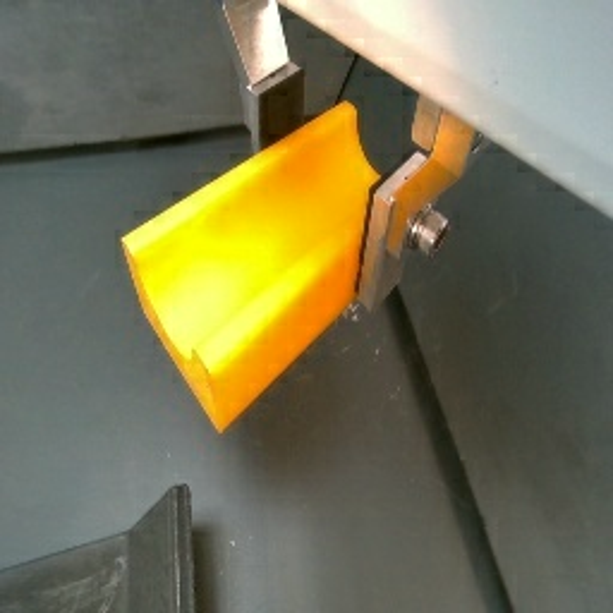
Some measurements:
The fixture near x=106, y=566 has a depth from the camera of 15.0 centimeters.
Of pixel x=53, y=104 and pixel x=590, y=592, the more remote from the camera is pixel x=53, y=104.
The distance between the lens and pixel x=44, y=123 is 25.9 centimeters.
The picture puts pixel x=437, y=132 at a depth of 10.5 centimeters.
Checking pixel x=250, y=80 against pixel x=61, y=532, the farther from the camera turns out to be pixel x=61, y=532.
Measured from the camera, pixel x=197, y=446 is 18.1 centimeters away.
The distance from the fixture near x=106, y=566 to pixel x=250, y=80 is 15.3 centimeters.
